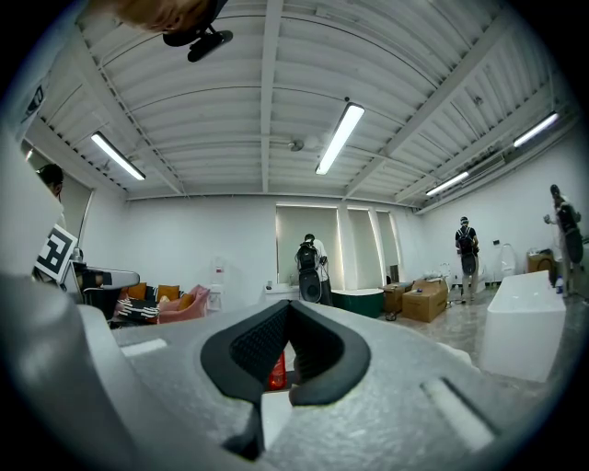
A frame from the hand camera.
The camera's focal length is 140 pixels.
1. The spot at pixel (259,231) to the spot at pixel (247,132), how far, in meters? Answer in a sentence.
They're about 1.79 meters apart.
2. The spot at pixel (416,299) to the spot at pixel (317,170), how far, in meters? Answer in a sentence.
They're about 2.77 meters apart.
3. The spot at pixel (234,132) to the spot at pixel (409,249), how far, in meters? Answer in a sentence.
They're about 5.04 meters apart.
4. What's the range from the camera to the spot at pixel (332,242), in meters? Tell me briefly.
Depth: 3.09 meters.
5. If I'm looking through this camera, how far away is the spot at pixel (409,249), in meters? Answer in a sentence.
I'd estimate 3.46 meters.
6. The spot at pixel (317,170) — depth, in meters? Answer in a sentence.
Its depth is about 2.03 meters.
7. How far is the spot at pixel (416,299) beyond the spot at pixel (234,132) as seen from the camera, in meters? Tell me briefly.
0.29 meters, approximately.
